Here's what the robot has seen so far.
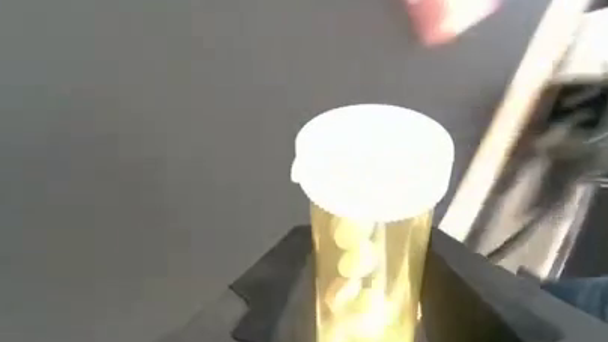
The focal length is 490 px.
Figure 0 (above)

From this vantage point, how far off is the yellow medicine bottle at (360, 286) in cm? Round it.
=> It's about 9 centimetres away.
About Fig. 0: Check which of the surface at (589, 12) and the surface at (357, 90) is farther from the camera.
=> That would be the surface at (589, 12).
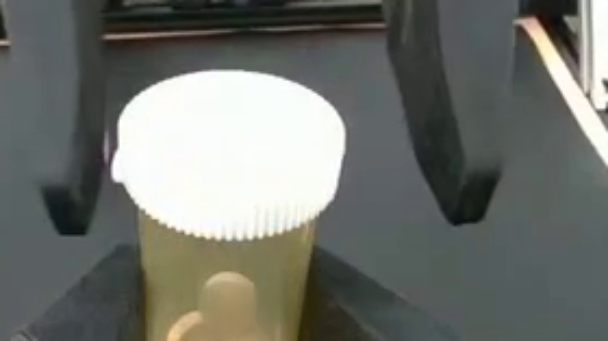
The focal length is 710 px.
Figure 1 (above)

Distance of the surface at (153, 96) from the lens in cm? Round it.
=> It's roughly 9 centimetres from the lens.
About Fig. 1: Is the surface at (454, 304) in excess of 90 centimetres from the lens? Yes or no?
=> no
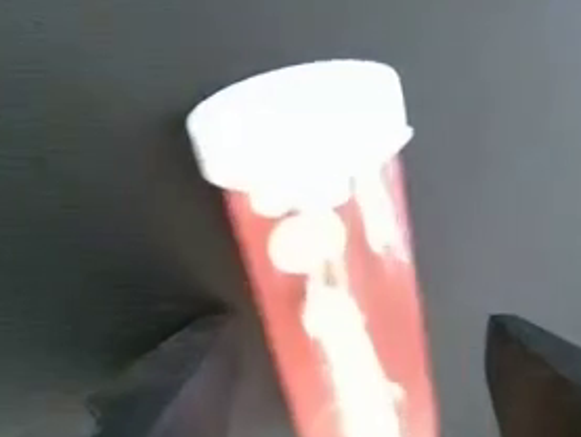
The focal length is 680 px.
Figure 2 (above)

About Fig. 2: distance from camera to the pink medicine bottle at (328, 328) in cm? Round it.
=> Close to 10 centimetres.
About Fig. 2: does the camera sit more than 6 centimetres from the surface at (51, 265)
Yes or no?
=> yes
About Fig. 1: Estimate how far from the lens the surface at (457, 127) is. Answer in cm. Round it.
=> That's 9 centimetres.
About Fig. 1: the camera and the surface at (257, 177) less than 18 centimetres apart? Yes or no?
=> yes
